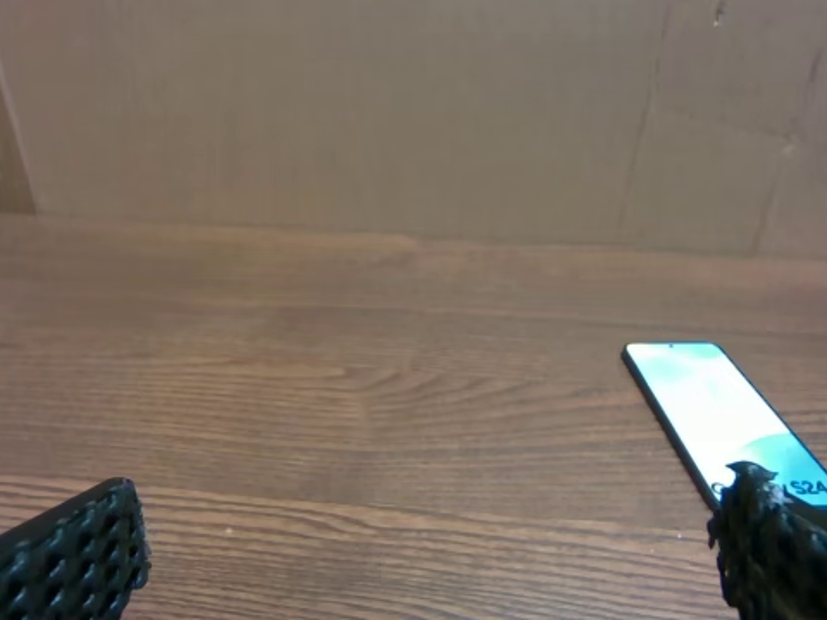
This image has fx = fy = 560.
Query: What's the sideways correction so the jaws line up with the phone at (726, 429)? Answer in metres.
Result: 0.192 metres right
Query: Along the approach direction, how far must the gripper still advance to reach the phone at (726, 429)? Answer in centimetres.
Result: 20.5 centimetres
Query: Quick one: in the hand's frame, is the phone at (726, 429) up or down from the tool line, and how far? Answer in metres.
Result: 0.143 metres down
